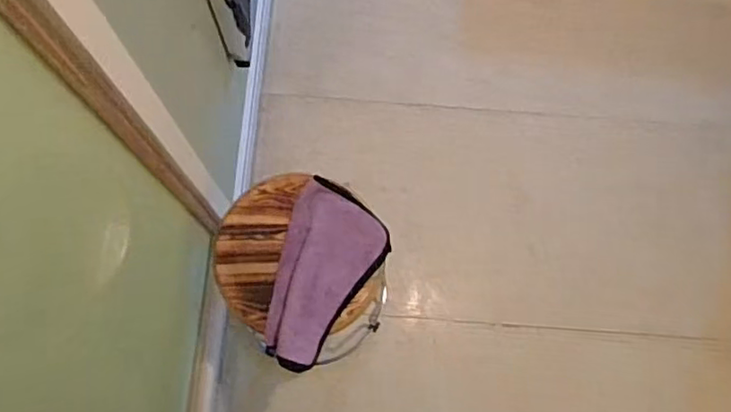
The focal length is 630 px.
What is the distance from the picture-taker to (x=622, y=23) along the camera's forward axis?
4.636ft

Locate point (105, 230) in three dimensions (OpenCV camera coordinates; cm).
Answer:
(-39.1, 3.6, 94.3)

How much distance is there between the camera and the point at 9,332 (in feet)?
2.715

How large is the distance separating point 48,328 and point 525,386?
0.950m

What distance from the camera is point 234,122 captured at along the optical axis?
1.321 meters

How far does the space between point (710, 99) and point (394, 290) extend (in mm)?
778

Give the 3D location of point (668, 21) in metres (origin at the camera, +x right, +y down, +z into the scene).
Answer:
(0.663, -0.404, 1.388)

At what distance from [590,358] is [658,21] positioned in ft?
2.470

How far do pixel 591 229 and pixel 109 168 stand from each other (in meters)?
0.991

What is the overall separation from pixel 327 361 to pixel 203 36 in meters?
0.696

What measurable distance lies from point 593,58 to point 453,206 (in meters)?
0.452

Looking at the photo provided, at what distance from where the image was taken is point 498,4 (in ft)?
4.855

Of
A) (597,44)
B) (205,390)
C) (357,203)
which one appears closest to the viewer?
(357,203)

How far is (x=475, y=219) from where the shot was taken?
4.702 ft

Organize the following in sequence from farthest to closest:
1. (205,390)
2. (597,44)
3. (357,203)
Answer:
(597,44) → (205,390) → (357,203)

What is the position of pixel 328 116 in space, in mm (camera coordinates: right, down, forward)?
(-87, -213, 1496)

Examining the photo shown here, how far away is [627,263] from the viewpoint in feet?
4.443

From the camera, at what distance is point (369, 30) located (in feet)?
5.021

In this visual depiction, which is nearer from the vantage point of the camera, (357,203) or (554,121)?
(357,203)

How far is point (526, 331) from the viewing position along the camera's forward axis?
4.509 feet

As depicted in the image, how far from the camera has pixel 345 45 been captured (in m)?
1.526

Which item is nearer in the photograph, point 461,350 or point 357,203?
point 357,203

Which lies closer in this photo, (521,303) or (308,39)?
(521,303)
